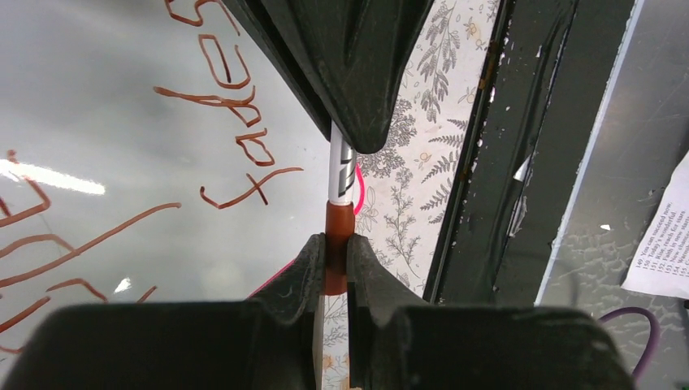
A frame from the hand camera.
Depth to the surface at x=639, y=285, please. Use millimeters. Answer in a sentence.
I'd estimate 429 millimetres.
Guess how far the surface at x=429, y=360 is from the lens. Use millimeters. Tell me briefly.
Estimated at 31 millimetres.
The surface at x=592, y=111 is how far from the camera? Use millimeters. Tell me briefly.
Maybe 362 millimetres.
Let me know the depth of the surface at x=327, y=368. Use millimeters. Answer in a sentence.
That's 425 millimetres.
What's the range from the camera to the surface at x=156, y=233? Use millimeters. Answer in a sentence.
It's about 196 millimetres away.
